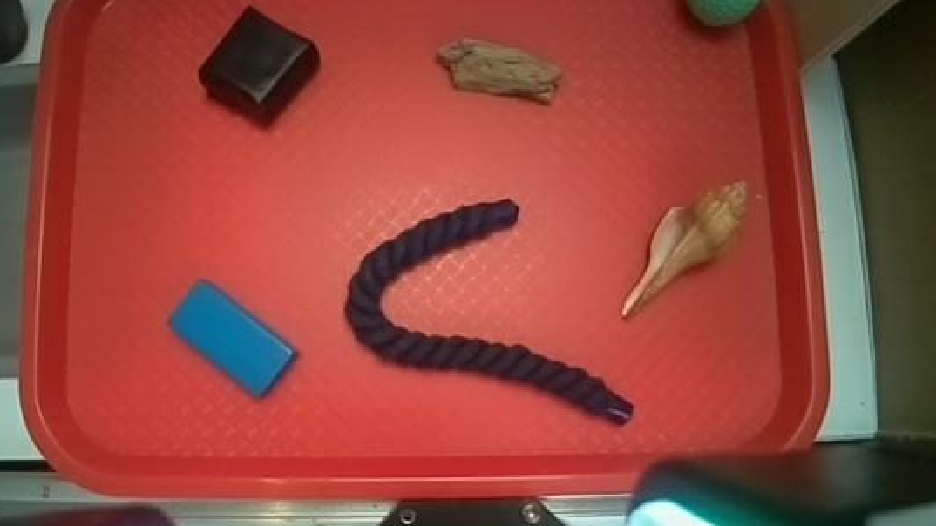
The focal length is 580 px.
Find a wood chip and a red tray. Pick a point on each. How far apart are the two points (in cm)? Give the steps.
Wood chip: at (499, 68), depth ≈ 29.0 cm
Red tray: at (101, 436), depth ≈ 28.5 cm
Difference across the image ≈ 27.5 cm
Depth difference = 29.0 − 28.5 = 0.5 cm
Total distance = √(difference across the image² + depth difference²) = √(27.5² + 0.5²) = 27.5 cm
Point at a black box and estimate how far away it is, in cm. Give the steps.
Pixel: (262, 65)
Opposite edges: (230, 106), (287, 30)
Size in the image = √((287 − 230)² + (106 − 30)²) = 95 px
Physical size ≈ 4.7 cm
Distance = focal length × physical size ÷ size in the image = 580 × 4.7 ÷ 95 = 28.7 cm
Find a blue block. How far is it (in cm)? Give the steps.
Pixel: (232, 337)
Opposite edges: (184, 300), (279, 376)
Size in the image = √((279 − 184)² + (376 − 300)²) = 122 px
Physical size ≈ 6.0 cm
Distance = focal length × physical size ÷ size in the image = 580 × 6.0 ÷ 122 = 28.5 cm
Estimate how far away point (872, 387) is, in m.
0.30
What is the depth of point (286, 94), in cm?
28.7
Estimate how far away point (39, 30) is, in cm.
30.3
